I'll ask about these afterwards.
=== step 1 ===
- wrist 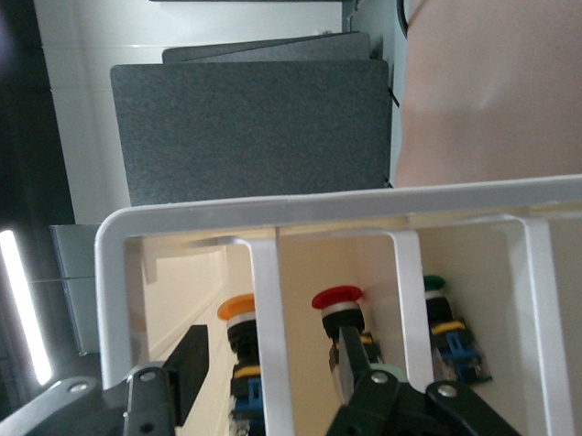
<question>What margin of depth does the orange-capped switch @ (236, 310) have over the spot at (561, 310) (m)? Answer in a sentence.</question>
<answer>With the spot at (561, 310) set to zero depth, the orange-capped switch @ (236, 310) sits at 0.054 meters.</answer>
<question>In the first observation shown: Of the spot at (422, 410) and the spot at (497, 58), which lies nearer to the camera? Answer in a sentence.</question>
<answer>Out of the spot at (422, 410) and the spot at (497, 58), closest to the camera is the spot at (422, 410).</answer>
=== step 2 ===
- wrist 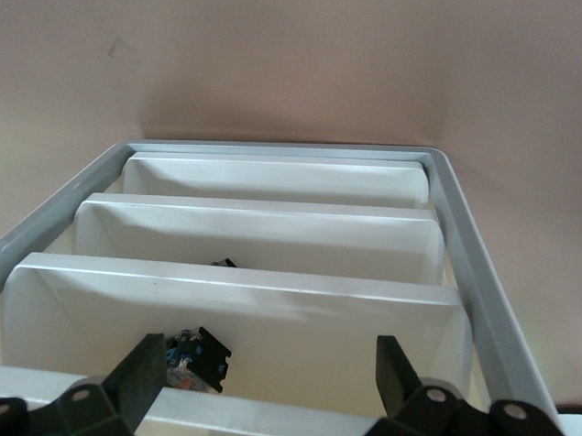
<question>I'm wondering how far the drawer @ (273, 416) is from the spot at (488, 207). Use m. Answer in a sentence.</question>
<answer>The Euclidean distance from the spot at (488, 207) to the drawer @ (273, 416) measures 0.263 meters.</answer>
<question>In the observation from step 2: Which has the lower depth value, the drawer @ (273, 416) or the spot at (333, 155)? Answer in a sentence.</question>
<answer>In the depth comparison of the drawer @ (273, 416) and the spot at (333, 155), the closer one is the drawer @ (273, 416).</answer>
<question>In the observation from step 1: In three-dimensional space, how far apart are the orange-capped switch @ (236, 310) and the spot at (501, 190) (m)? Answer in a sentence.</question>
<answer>The Euclidean distance from the orange-capped switch @ (236, 310) to the spot at (501, 190) measures 0.162 meters.</answer>
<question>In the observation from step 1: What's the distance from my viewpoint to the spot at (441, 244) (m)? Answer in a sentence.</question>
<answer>In camera coordinates, the spot at (441, 244) has a depth of 0.266 meters.</answer>
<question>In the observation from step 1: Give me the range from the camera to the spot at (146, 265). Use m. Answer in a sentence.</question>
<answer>The distance from the camera to the spot at (146, 265) comes out to 0.171 meters.</answer>
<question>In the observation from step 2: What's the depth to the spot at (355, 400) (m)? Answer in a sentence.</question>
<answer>Seen from the camera, the spot at (355, 400) lies at a depth of 0.247 meters.</answer>
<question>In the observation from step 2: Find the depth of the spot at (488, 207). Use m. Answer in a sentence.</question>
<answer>The distance from the camera to the spot at (488, 207) is 0.312 meters.</answer>
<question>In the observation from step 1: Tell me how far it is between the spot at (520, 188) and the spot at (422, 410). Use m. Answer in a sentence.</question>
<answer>The distance from the spot at (520, 188) to the spot at (422, 410) is 0.116 meters.</answer>
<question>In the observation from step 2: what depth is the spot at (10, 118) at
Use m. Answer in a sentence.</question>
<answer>The depth of the spot at (10, 118) is 0.346 meters.</answer>
